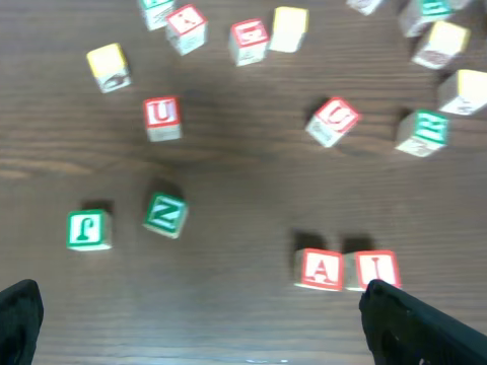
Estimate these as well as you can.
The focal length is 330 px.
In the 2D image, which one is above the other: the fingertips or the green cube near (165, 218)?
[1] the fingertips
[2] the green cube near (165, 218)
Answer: [2]
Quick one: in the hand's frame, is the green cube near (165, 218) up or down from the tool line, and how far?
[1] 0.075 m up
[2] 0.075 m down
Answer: [2]
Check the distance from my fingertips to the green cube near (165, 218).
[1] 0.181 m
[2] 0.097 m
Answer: [1]
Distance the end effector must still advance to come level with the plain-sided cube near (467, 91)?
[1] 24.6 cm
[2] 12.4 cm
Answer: [1]
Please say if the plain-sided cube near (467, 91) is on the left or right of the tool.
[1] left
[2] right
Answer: [2]
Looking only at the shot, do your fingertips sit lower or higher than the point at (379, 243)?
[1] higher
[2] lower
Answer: [2]
